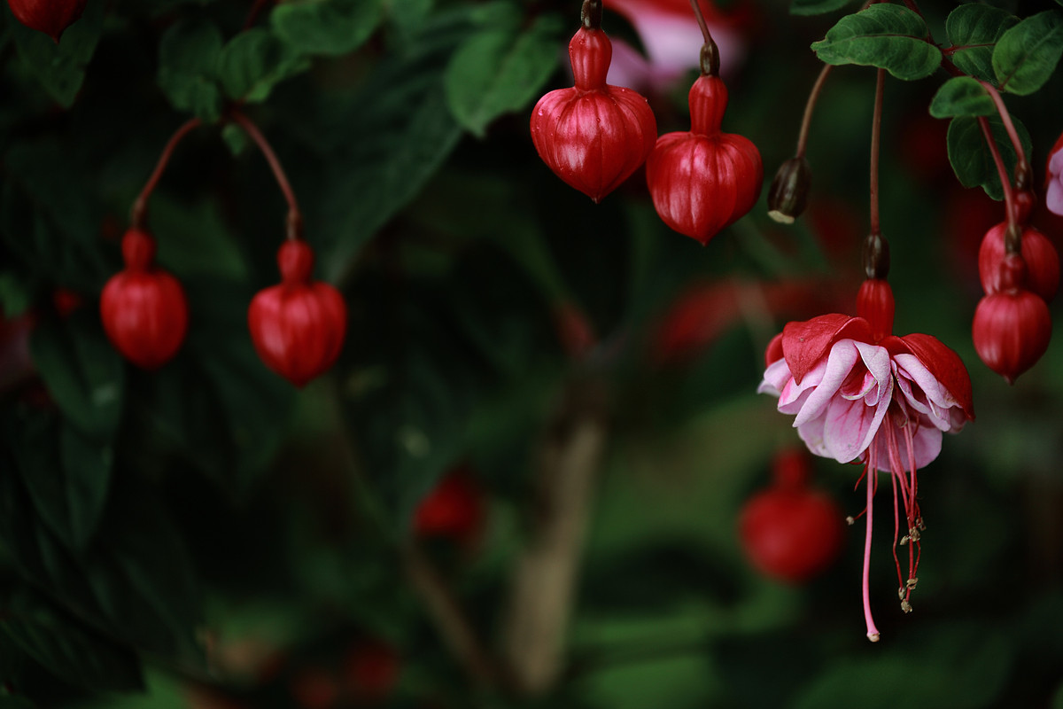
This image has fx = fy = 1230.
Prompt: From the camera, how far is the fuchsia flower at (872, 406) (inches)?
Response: 10.7

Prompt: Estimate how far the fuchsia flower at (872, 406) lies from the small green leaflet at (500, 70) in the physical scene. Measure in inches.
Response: 5.1

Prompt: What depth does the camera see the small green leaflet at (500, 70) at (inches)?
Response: 12.6

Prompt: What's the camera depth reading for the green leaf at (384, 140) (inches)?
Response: 13.3

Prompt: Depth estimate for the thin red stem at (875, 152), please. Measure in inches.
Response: 10.1

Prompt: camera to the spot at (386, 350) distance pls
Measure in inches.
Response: 16.1

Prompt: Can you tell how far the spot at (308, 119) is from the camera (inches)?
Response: 14.2

